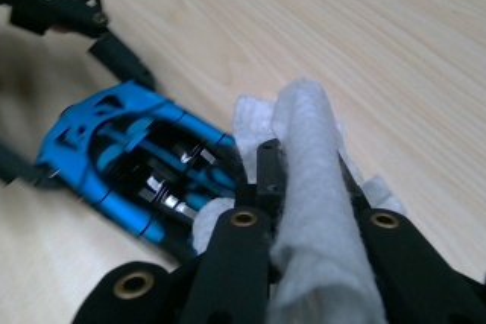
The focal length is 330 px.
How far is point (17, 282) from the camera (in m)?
0.15
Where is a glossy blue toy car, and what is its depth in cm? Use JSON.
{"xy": [138, 155], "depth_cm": 15.0}
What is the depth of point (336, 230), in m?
0.06
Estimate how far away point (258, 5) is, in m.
0.26
